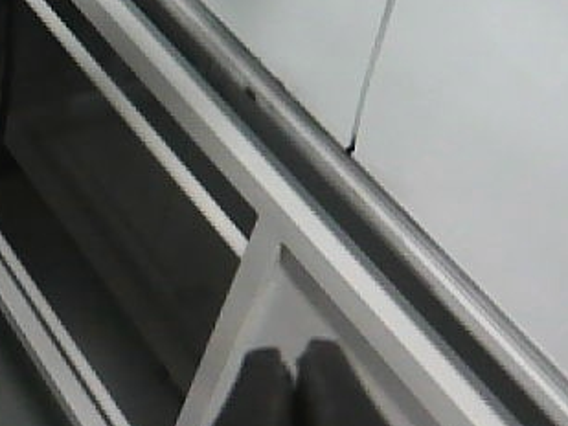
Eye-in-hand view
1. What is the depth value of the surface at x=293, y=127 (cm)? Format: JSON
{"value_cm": 41.4}
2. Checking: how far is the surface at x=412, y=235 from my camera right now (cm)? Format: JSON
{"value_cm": 37.8}
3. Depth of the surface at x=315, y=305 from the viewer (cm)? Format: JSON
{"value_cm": 45.8}
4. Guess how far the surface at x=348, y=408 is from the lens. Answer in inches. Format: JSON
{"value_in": 3.7}
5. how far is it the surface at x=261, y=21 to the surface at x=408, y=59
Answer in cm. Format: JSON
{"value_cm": 9.1}
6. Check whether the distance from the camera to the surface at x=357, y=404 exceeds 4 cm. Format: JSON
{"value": true}
